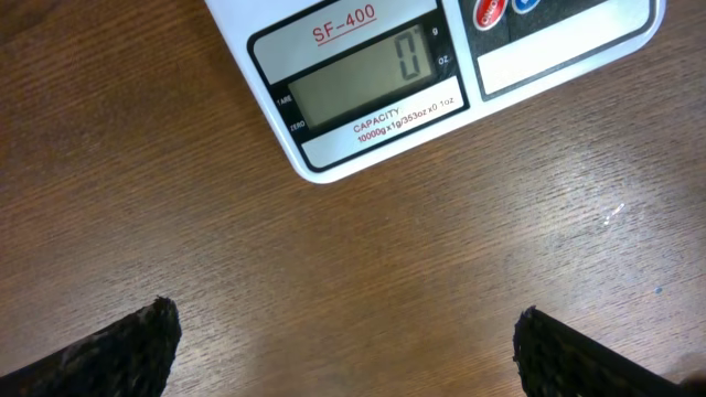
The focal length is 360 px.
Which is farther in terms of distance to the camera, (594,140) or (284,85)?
(594,140)

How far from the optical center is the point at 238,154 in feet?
0.520

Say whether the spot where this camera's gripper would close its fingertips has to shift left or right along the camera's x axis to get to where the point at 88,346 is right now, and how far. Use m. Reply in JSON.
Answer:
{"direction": "left", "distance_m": 0.049}

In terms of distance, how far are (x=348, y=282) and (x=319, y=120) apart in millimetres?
87

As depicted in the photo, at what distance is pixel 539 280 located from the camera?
191mm

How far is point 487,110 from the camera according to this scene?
14.3cm

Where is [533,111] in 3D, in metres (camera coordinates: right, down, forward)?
(0.080, -0.039, 0.159)

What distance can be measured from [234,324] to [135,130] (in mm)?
107

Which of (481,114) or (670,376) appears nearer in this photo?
(481,114)

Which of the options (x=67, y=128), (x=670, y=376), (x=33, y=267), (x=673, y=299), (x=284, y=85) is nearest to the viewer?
(x=284, y=85)

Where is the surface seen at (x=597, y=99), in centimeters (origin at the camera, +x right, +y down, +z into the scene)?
(10.9, -4.5, 15.9)

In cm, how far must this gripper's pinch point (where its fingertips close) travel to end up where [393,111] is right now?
8.2

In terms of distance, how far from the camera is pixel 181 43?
0.465 ft

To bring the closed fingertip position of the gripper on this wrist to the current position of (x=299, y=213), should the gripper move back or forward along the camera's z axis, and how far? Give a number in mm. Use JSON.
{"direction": "forward", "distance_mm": 75}

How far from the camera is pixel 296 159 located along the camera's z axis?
0.143 m

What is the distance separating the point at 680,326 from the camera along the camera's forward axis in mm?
208

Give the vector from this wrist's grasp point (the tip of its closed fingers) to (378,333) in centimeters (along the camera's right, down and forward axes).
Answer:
(1.5, 4.0, 10.2)

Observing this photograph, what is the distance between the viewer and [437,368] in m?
0.208

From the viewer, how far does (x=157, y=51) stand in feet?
0.466

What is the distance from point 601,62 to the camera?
13.9 cm

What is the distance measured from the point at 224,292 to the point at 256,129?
0.086 meters

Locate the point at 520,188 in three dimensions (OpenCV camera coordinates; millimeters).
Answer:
(80, -5, 172)

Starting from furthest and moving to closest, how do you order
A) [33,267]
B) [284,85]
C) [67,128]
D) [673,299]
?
[673,299] > [33,267] > [67,128] > [284,85]

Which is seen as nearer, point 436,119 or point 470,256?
point 436,119

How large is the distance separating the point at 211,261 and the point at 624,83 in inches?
8.21

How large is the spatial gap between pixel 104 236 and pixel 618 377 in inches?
7.71

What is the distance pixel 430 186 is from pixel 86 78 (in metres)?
0.153
